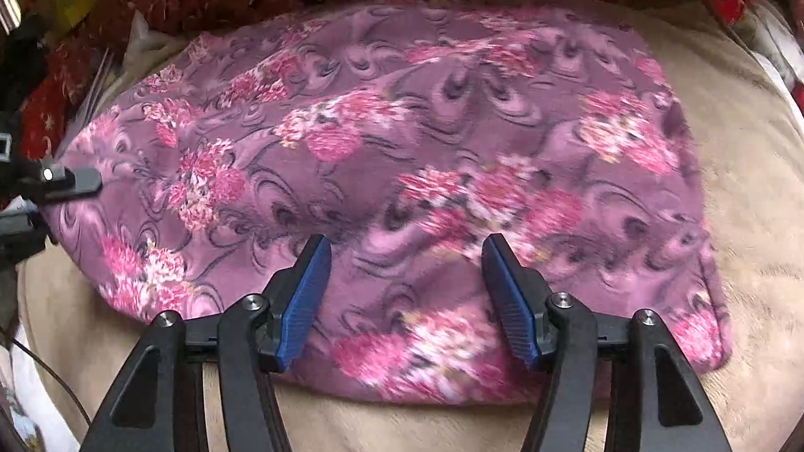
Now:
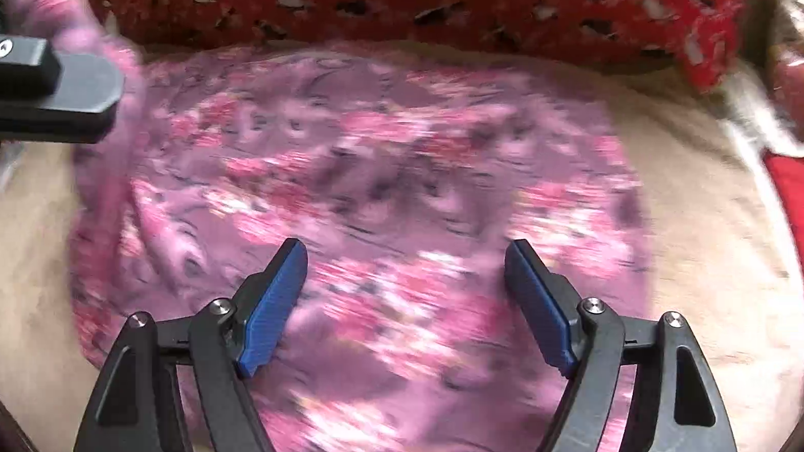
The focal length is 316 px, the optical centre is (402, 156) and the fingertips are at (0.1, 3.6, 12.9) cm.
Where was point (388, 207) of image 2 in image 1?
[462, 106]
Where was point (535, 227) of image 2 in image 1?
[596, 129]
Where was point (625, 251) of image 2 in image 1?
[672, 158]
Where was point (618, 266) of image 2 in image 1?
[669, 168]
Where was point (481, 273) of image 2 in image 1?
[552, 170]
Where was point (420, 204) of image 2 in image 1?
[490, 105]
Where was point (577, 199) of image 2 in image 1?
[628, 109]
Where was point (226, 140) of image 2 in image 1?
[293, 90]
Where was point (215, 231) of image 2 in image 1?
[295, 166]
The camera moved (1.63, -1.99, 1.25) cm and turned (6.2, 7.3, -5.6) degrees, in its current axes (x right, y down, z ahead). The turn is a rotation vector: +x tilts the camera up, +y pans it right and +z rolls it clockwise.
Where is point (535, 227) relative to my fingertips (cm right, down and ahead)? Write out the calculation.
Match in image 1: (596, 129)
Lens distortion: too large to triangulate
Depth ≈ 12.6 cm
Right of the camera ≈ 5.7 cm
Down from the camera ≈ 3.1 cm
Offset = (right, down, depth) - fingertips = (5.7, 3.1, 12.6) - (0.1, 3.6, 12.9) = (5.6, -0.5, -0.3) cm
Is that point where the fingertips would close? no
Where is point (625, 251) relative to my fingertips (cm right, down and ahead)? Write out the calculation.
Match in image 1: (672, 158)
Lens distortion: too large to triangulate
Depth ≈ 11.9 cm
Right of the camera ≈ 10.8 cm
Down from the camera ≈ 4.6 cm
Offset = (right, down, depth) - fingertips = (10.8, 4.6, 11.9) - (0.1, 3.6, 12.9) = (10.7, 1.0, -1.0) cm
Is that point where the fingertips would close? no
